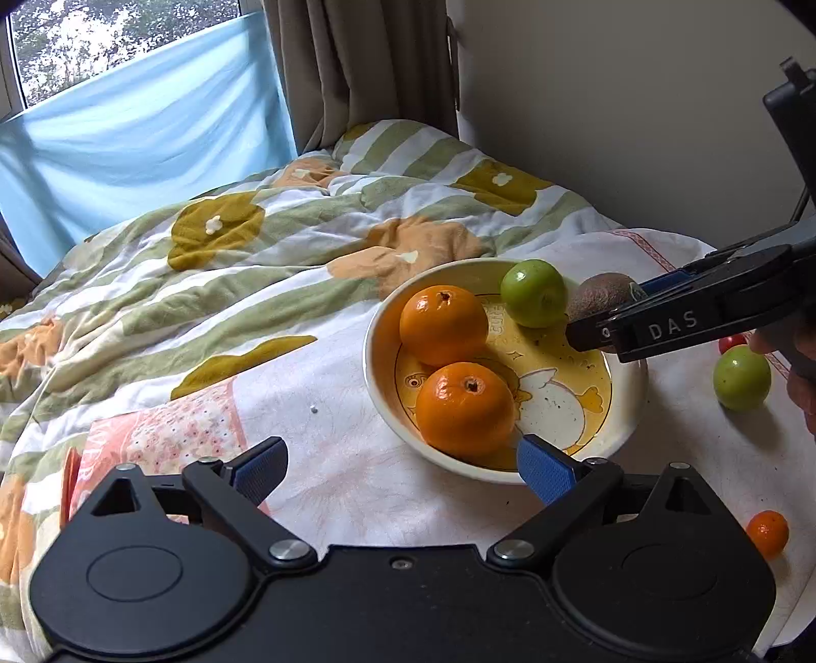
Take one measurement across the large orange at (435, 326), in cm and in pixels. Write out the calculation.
Actual size ≈ 6.1 cm
Endpoints: (400, 335), (486, 314)
Size in pixels = √((486 − 400)² + (335 − 314)²) = 89 px
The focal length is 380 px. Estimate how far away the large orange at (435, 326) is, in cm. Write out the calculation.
Depth = focal length × actual size ÷ size in pixels = 380 × 6.1 ÷ 89 = 26.0 cm
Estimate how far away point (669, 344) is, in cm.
11.7
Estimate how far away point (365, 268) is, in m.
0.643
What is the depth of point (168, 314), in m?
0.620
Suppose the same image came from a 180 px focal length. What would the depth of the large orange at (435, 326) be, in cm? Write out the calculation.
Depth = focal length × actual size ÷ size in pixels = 180 × 6.1 ÷ 89 = 12.3 cm
